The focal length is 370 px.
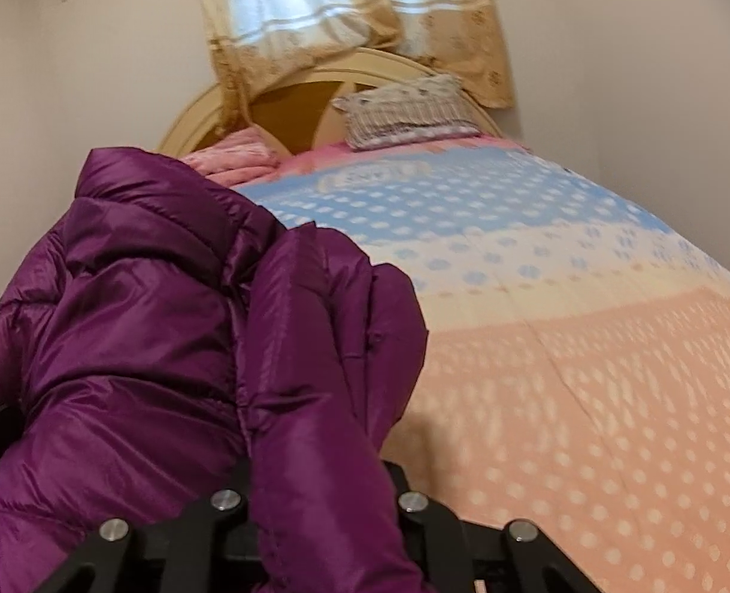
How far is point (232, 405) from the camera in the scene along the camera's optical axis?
0.357 feet

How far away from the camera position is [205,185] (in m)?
0.147

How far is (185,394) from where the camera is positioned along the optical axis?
102 millimetres

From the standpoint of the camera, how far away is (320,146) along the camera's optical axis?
1655 mm

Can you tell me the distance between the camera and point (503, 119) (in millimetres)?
1594

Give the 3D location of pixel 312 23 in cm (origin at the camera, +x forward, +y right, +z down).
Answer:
(133.7, -18.3, -127.2)

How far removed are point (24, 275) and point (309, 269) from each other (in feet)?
0.515

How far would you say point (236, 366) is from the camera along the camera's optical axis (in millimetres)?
116

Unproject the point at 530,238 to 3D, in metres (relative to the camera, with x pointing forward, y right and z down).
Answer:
(0.477, 0.235, -0.085)

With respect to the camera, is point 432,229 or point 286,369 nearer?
point 286,369

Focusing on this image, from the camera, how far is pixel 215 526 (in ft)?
0.195

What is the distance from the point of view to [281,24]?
1.331 metres

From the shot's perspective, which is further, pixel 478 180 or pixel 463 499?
pixel 478 180

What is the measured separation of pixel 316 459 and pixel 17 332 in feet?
0.533

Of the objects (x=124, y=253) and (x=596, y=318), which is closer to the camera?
(x=124, y=253)

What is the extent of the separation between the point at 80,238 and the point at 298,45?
171.1cm

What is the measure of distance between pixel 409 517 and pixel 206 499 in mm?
46

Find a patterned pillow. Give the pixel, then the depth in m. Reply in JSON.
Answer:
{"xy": [403, 109], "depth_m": 1.402}
